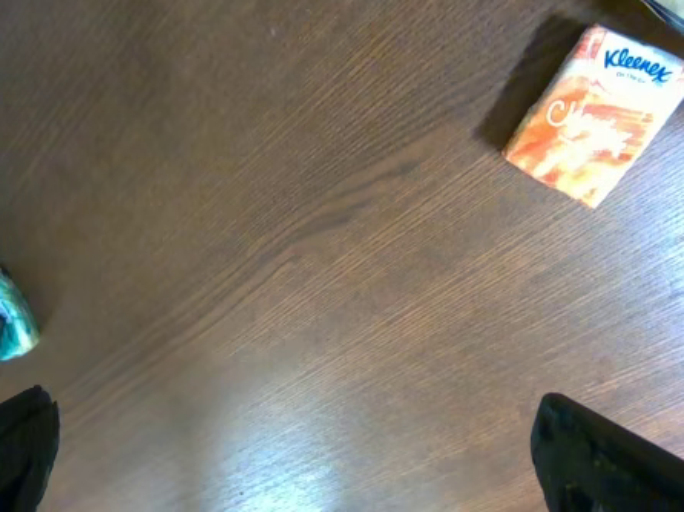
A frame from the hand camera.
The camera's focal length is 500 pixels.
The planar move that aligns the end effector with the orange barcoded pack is 15.4 cm right and 4.0 cm up.
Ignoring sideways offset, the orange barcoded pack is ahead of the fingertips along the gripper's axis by 17.0 cm.
